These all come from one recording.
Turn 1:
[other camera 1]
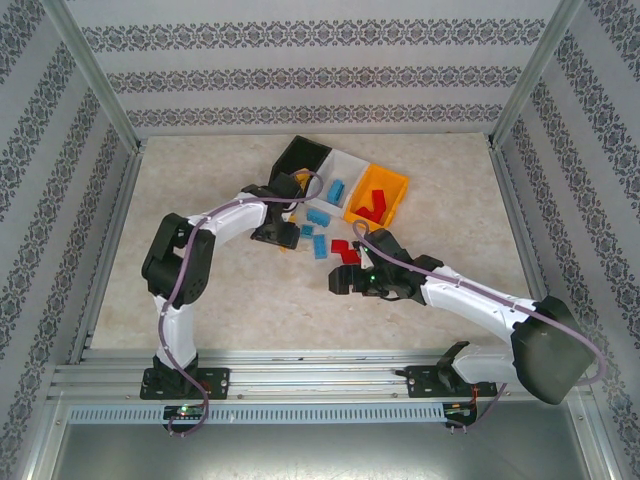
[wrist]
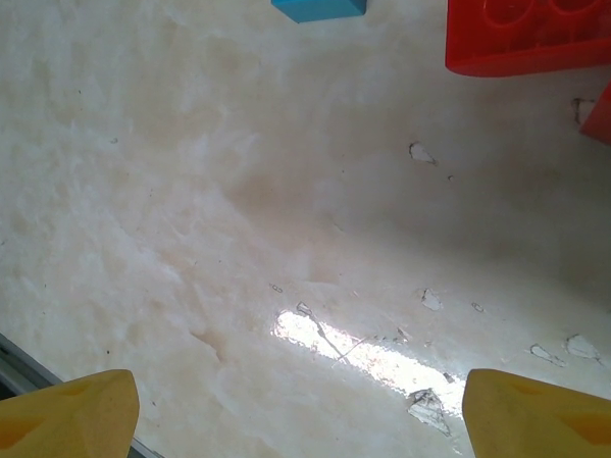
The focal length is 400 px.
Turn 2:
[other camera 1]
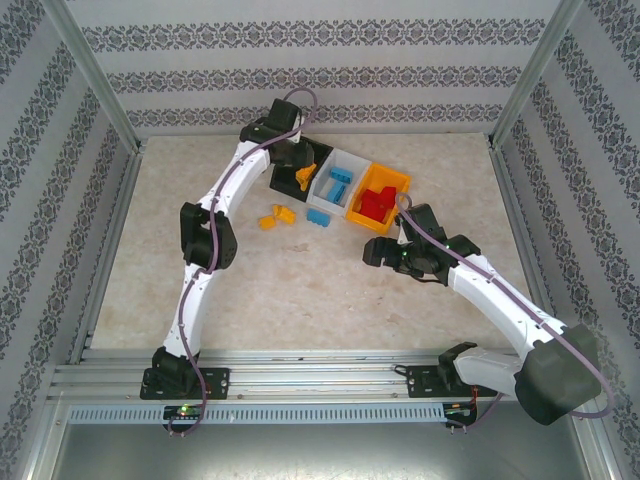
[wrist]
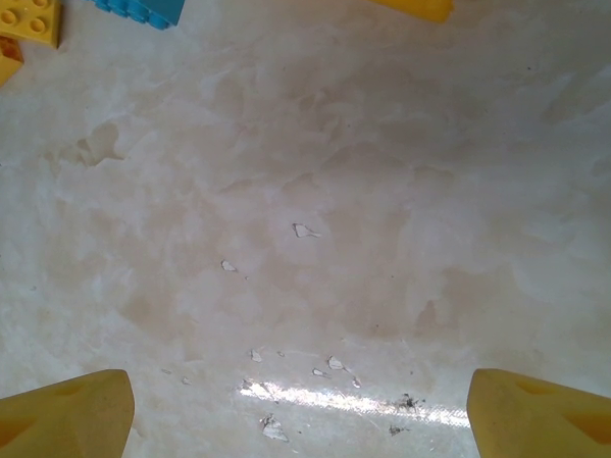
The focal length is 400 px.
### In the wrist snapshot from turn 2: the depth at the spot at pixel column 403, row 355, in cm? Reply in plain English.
Around 19.7 centimeters.

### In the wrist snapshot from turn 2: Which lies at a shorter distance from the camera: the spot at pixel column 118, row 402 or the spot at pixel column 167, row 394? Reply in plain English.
The spot at pixel column 118, row 402 is closest.

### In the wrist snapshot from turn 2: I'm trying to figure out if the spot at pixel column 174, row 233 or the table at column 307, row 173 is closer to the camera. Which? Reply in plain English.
The table at column 307, row 173, I think.

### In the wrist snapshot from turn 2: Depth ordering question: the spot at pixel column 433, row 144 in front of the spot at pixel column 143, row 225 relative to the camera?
Yes

